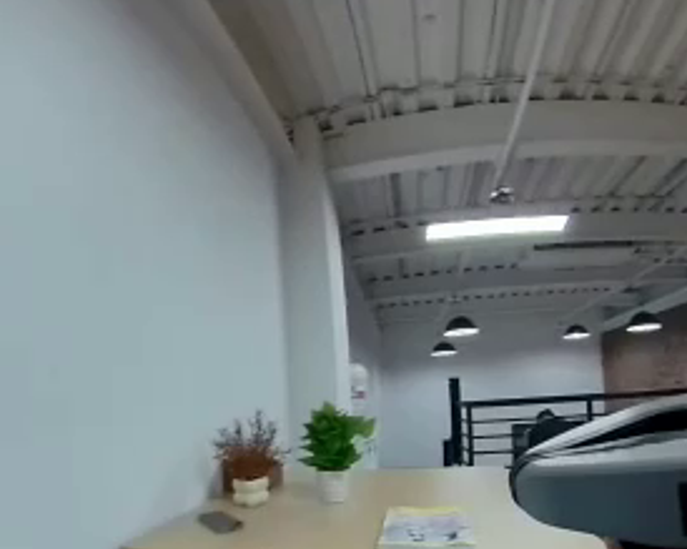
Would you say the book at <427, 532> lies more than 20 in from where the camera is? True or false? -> True.
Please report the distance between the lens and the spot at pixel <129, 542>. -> 60.0 cm.
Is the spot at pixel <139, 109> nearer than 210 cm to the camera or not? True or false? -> True.
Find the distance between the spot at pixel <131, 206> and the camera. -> 93.5 cm.
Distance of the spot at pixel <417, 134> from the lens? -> 277.5 cm.
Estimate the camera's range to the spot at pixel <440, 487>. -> 108.7 cm.
